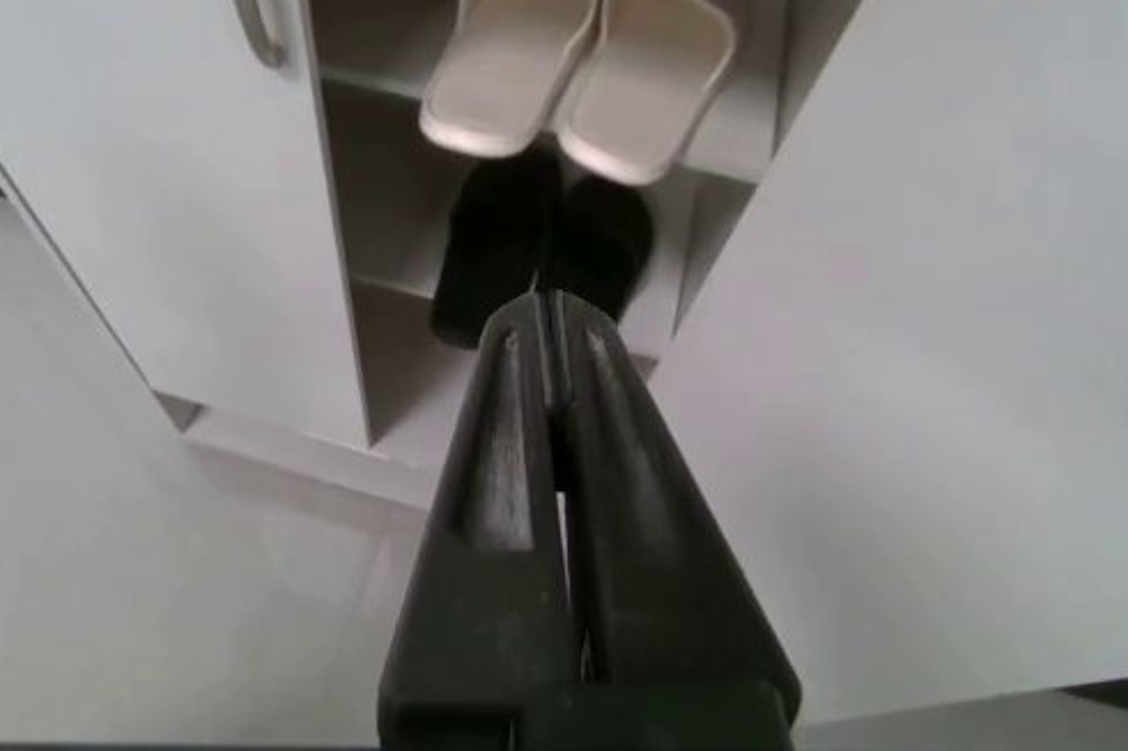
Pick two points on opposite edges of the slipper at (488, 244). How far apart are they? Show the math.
True span ≈ 8.5 cm
Edge pixels: (451, 231), (538, 263)
Apparent span = sqrt((538 - 451)^2 + (263 - 231)^2) = 93 px
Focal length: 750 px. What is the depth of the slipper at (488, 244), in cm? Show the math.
Depth = focal length * true span / apparent span = 750 * 8.5 / 93 = 68.5 cm
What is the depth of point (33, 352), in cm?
101.6
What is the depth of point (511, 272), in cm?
66.6
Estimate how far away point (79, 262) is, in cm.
71.4
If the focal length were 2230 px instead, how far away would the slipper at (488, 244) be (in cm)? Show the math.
Depth = focal length * true span / apparent span = 2230 * 8.5 / 93 = 203.8 cm
